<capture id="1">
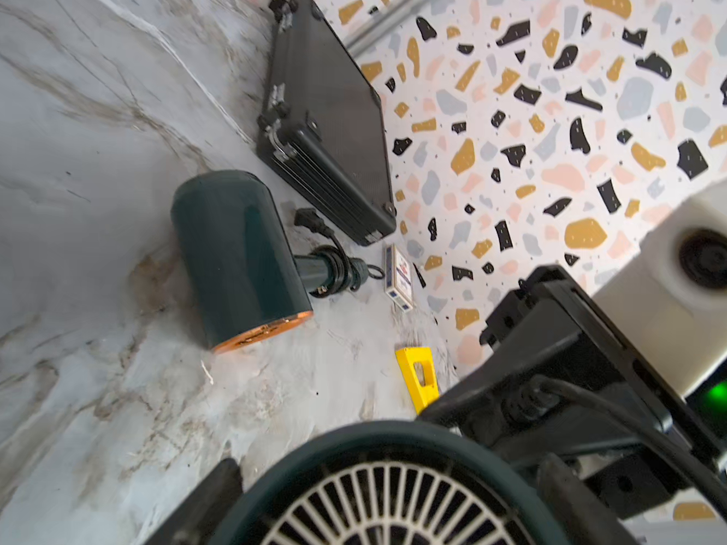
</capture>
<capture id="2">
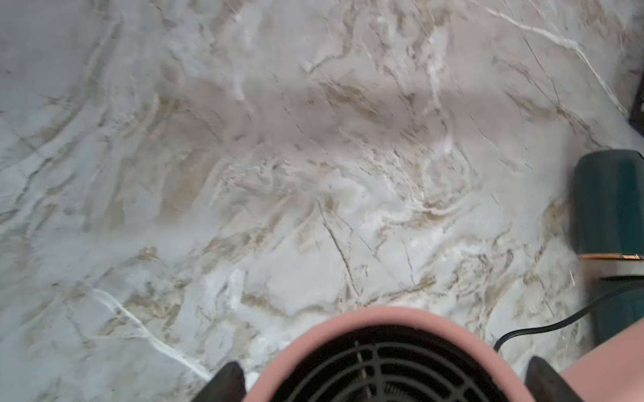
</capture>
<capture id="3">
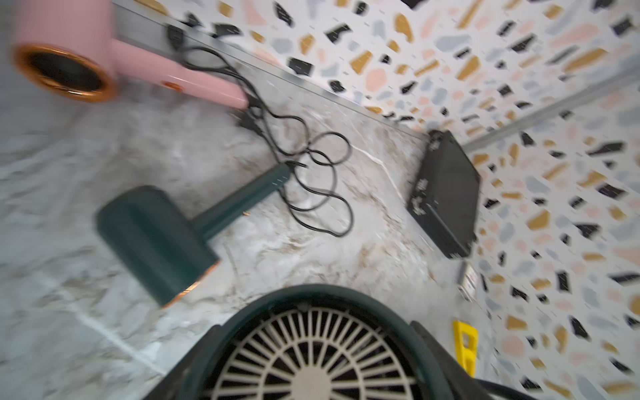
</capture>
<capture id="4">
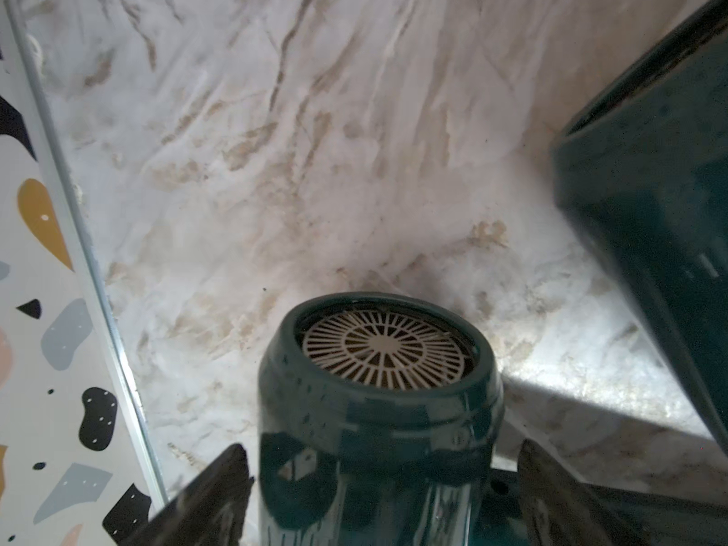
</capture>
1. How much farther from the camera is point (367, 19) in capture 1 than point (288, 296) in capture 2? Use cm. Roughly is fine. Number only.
36
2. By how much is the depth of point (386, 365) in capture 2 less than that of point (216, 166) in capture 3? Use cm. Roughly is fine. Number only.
26
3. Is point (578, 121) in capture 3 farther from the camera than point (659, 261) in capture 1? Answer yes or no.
yes
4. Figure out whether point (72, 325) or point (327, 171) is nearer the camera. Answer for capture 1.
point (72, 325)
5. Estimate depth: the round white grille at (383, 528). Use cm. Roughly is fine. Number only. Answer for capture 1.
7
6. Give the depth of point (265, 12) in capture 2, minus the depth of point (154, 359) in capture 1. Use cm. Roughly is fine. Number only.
10
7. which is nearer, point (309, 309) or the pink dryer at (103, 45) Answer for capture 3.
point (309, 309)
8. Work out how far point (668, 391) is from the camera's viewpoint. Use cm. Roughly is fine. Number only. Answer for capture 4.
11
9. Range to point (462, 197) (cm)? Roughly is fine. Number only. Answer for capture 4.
11
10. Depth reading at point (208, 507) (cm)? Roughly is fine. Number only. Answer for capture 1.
7
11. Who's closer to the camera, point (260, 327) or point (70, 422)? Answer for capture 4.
point (260, 327)
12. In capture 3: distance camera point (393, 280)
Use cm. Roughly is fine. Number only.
49
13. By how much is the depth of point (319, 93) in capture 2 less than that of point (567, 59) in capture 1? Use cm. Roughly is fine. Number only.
25
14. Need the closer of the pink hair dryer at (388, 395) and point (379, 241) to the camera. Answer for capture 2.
pink hair dryer at (388, 395)
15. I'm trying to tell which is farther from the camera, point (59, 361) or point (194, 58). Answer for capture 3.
point (194, 58)
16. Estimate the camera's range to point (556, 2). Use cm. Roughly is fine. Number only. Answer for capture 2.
41
